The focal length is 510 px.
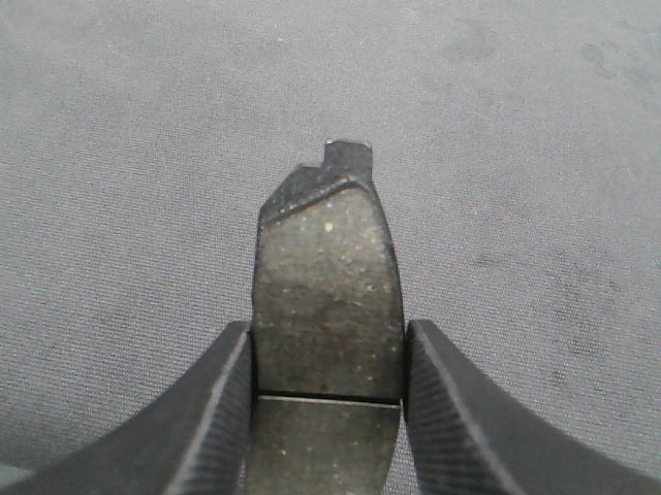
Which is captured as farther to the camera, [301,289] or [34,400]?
[34,400]

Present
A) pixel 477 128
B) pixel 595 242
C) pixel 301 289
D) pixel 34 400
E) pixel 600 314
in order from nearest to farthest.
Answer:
pixel 301 289
pixel 34 400
pixel 600 314
pixel 595 242
pixel 477 128

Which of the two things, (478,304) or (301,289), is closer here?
(301,289)

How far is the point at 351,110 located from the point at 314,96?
3.4 cm

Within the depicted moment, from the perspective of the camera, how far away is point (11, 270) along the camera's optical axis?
0.330 metres

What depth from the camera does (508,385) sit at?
302 millimetres

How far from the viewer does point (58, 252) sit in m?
0.338

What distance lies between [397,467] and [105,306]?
198 millimetres

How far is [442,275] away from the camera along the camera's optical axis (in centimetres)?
33.7

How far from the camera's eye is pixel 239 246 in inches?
13.48

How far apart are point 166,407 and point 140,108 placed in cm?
37.0

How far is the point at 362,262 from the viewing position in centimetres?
11.3

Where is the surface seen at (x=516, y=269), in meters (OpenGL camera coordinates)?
(0.124, -0.026, -0.341)

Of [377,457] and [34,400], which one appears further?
[34,400]

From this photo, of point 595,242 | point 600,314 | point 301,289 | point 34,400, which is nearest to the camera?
point 301,289

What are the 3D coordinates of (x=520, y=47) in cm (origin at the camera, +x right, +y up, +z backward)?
(17.0, 16.4, -46.0)

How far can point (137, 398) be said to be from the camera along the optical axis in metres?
0.293

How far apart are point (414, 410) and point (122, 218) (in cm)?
29.5

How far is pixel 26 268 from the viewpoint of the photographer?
331 millimetres

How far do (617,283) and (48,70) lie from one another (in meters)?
0.461

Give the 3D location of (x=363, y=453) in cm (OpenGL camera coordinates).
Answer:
(0.8, -5.3, -12.2)

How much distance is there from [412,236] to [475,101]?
14.6 centimetres

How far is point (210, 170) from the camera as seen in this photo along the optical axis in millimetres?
375
